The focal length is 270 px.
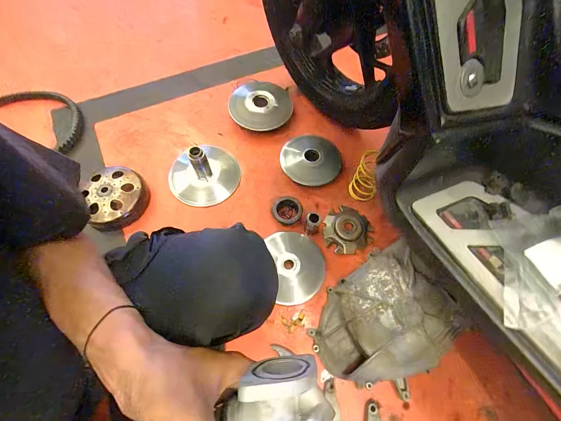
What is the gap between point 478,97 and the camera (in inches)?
7.66

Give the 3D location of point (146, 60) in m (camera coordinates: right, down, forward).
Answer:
(-0.389, -0.437, 0.791)

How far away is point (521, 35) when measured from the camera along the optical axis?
0.192 meters

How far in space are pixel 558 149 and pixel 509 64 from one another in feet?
0.378

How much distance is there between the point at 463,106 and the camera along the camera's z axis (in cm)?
19.1

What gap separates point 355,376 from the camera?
47.7 cm

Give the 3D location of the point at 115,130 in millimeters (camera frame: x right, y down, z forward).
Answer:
(-481, -235, 795)

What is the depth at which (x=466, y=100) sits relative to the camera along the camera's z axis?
0.190m

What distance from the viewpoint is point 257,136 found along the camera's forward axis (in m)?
0.763

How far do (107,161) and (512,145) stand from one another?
2.825 feet

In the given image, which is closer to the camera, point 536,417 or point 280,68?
point 536,417

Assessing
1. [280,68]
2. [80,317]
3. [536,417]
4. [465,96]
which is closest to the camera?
[465,96]

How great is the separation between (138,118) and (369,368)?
891 millimetres

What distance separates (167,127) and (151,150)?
0.101 m

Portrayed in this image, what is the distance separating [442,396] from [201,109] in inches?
36.29

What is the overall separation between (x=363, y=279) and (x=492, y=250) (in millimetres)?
299

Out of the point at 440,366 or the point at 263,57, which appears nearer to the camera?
the point at 440,366

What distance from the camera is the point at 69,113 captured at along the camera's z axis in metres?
0.845

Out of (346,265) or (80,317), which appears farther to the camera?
(346,265)

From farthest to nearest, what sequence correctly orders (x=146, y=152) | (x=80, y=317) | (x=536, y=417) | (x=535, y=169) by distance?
(x=146, y=152) → (x=536, y=417) → (x=535, y=169) → (x=80, y=317)

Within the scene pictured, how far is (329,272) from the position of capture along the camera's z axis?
1.934 ft

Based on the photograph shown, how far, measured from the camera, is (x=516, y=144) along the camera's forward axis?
0.252 metres

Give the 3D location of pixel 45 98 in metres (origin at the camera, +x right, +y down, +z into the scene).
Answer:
(-0.698, -0.332, 0.817)
